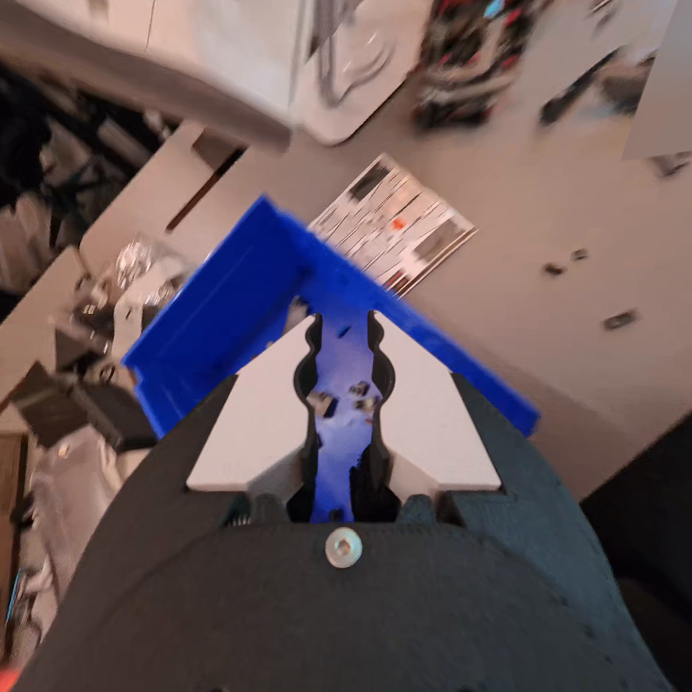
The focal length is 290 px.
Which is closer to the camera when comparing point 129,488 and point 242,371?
point 129,488

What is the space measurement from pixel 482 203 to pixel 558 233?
0.08 m

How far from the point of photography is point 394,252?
0.32 metres

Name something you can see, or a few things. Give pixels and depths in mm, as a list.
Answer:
- blue parts bin (239, 299): 322 mm
- printed sheet (396, 232): 328 mm
- grey table (524, 337): 264 mm

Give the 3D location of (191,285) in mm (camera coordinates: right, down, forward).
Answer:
(-147, -57, 276)

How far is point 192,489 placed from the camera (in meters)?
0.06

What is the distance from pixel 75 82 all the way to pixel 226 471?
25.3 cm

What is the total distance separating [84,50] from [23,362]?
57.4 centimetres

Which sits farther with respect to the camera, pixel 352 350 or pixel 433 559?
pixel 352 350

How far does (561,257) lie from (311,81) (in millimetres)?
420

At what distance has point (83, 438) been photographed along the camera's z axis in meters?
0.38

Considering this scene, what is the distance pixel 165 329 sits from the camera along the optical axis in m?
0.29

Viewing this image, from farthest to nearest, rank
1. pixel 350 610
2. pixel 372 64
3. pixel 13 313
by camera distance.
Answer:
pixel 13 313, pixel 372 64, pixel 350 610

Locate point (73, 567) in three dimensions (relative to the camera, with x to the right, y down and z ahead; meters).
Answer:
(-0.307, 0.250, 0.327)

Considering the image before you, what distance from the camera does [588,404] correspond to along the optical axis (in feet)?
0.78

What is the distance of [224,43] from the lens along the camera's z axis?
0.570 feet

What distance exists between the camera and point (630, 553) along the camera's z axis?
0.843 ft

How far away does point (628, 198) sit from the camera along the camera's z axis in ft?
0.85
